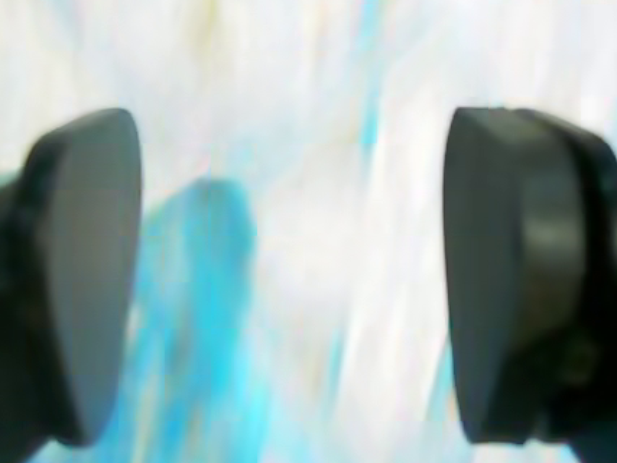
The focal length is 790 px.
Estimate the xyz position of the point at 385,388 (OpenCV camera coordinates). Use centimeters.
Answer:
(2.0, 4.0, 20.4)

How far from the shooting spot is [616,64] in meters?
0.224

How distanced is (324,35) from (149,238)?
0.221ft

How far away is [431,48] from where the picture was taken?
8.18 inches

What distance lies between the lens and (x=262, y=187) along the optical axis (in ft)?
0.638

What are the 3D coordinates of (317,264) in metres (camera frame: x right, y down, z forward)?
(0.002, 0.008, 0.199)

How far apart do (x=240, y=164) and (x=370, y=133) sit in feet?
0.116

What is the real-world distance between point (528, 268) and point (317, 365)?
0.403 ft

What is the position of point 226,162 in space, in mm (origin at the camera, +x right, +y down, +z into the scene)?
(-20, -17, 192)

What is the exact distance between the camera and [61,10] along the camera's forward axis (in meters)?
0.181

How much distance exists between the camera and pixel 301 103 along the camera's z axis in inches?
7.77

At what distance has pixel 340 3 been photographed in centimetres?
20.0

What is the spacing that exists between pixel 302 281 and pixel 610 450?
0.115 metres

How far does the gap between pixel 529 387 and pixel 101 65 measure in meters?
0.133

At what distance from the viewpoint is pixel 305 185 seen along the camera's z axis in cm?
19.8

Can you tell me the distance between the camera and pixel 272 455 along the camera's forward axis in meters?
0.195

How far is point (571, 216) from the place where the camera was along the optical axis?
0.266 feet

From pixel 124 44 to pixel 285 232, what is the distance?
0.194 ft
